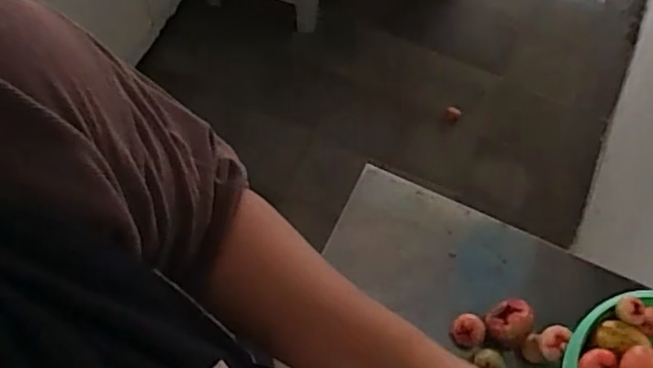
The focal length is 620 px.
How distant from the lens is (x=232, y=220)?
43.2cm

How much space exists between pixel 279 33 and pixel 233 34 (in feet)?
0.431

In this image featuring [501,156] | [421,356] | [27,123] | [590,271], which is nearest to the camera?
[27,123]

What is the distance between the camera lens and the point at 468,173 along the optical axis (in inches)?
67.33

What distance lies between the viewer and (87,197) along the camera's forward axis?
242mm

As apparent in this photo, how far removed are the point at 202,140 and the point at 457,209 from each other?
1.512 ft

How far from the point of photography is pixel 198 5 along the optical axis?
1.772m

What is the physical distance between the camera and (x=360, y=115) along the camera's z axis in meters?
1.752

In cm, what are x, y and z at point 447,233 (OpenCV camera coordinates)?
(15.2, 6.3, 78.8)

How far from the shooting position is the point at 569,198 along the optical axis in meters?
1.655

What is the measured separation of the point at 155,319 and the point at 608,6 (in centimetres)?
205.2

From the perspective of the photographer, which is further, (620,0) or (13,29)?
(620,0)

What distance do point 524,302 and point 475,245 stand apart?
9.4 cm

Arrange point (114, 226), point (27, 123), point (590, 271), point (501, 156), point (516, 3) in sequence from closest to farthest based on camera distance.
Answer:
point (27, 123)
point (114, 226)
point (590, 271)
point (501, 156)
point (516, 3)

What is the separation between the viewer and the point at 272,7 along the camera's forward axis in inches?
71.08

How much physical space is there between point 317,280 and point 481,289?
39.0 centimetres

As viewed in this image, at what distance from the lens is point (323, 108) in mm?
1751

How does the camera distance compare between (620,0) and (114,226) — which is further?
(620,0)

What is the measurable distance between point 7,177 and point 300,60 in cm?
160.8

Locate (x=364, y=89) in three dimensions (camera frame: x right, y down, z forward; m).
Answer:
(0.106, -0.267, 1.773)

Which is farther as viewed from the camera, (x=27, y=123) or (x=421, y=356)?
(x=421, y=356)

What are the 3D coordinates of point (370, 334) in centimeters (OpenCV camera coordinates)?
(2.8, 9.7, 39.8)

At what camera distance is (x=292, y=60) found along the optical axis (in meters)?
1.783
